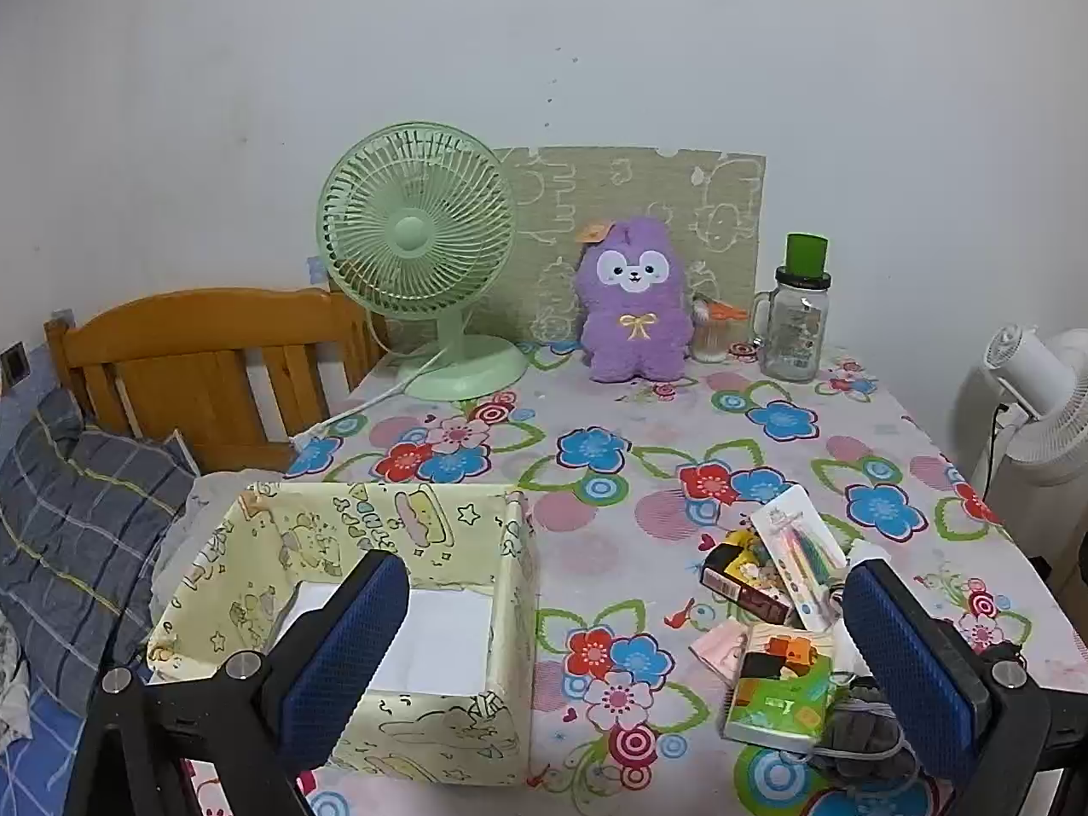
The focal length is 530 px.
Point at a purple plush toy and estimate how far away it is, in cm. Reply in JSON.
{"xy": [638, 326], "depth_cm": 63.1}
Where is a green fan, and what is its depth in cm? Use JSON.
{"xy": [414, 207], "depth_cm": 46.2}
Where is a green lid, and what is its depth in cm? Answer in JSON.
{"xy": [803, 249], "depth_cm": 59.4}
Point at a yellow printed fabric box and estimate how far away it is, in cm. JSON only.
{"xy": [443, 711], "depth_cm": 17.4}
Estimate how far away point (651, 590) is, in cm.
35.9
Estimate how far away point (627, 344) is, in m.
0.63
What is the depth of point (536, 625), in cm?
32.0
